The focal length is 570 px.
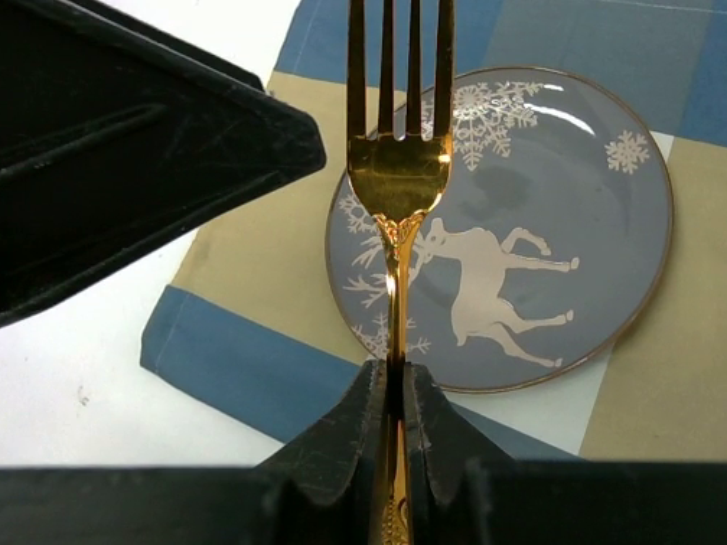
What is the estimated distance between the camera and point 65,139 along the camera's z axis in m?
0.112

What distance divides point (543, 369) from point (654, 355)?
60 mm

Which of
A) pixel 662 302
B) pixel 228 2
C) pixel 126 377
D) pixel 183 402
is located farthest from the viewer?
pixel 228 2

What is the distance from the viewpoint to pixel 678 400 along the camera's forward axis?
0.936 feet

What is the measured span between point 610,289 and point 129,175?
266mm

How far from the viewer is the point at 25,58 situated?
105mm

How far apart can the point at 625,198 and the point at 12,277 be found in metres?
0.304

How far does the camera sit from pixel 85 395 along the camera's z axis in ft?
1.506

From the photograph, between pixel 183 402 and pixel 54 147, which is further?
pixel 183 402

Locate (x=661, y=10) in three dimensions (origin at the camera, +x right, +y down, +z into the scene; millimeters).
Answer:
(191, -168, 357)

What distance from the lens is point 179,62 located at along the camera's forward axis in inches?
4.49

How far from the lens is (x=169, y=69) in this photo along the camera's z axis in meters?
0.114

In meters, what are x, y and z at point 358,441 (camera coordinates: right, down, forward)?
(-0.001, 0.027, 0.090)

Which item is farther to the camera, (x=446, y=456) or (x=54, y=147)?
(x=54, y=147)

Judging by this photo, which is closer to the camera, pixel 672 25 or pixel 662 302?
pixel 662 302

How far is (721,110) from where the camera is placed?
1.058 feet

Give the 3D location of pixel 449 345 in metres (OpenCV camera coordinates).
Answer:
(0.052, 0.044, 0.338)

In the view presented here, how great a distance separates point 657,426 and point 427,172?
8.85 inches

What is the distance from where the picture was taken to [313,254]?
1.328 feet

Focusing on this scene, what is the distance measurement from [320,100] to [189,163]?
0.344 metres

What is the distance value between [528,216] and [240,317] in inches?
8.34

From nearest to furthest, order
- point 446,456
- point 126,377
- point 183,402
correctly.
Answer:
point 446,456, point 183,402, point 126,377

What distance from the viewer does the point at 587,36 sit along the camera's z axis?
0.373 m
